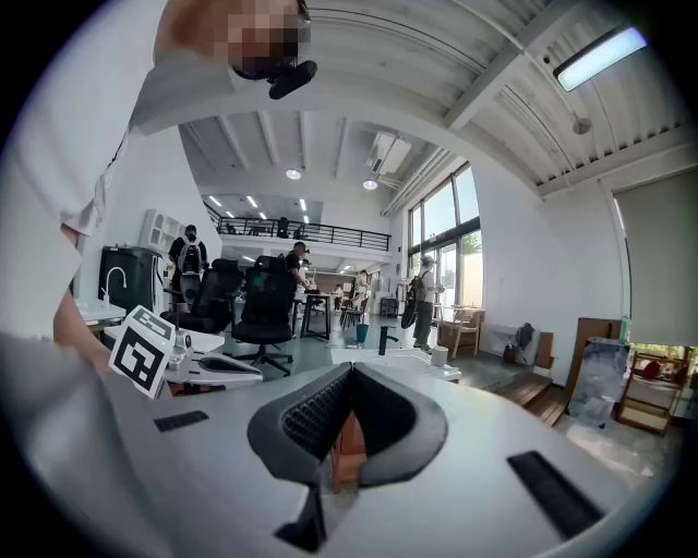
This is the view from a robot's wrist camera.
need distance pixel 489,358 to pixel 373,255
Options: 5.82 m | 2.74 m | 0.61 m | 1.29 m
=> 5.82 m
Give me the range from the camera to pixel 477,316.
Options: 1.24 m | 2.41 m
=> 2.41 m
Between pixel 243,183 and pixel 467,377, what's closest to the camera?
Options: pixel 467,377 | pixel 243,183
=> pixel 467,377
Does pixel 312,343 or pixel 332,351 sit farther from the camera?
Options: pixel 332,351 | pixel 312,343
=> pixel 312,343
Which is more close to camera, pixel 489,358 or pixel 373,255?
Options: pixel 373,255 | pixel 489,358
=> pixel 489,358
